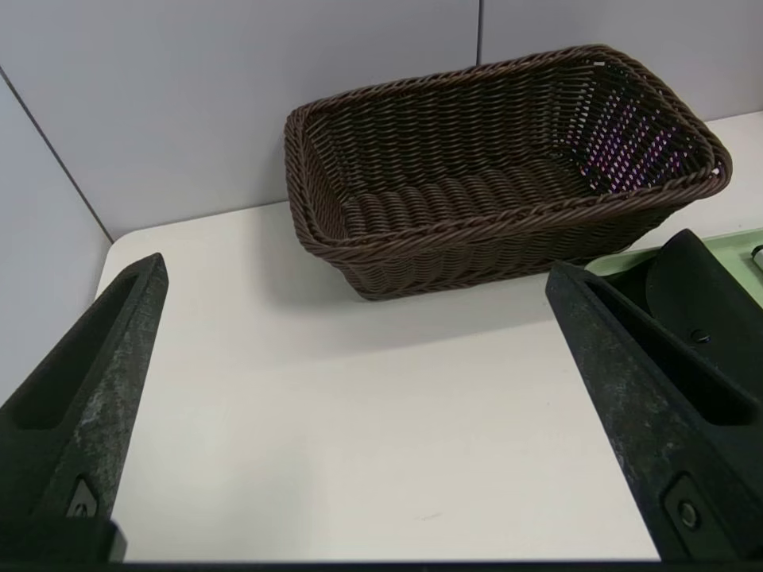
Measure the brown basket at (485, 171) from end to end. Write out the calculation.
Physical size ≈ 29.6 cm
Opposite edges: (292, 210), (708, 131)
Apparent size = √((708 − 292)² + (210 − 131)²) = 423 px
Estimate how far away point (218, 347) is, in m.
0.437
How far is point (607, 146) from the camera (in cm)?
44.4
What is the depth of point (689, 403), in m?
0.083
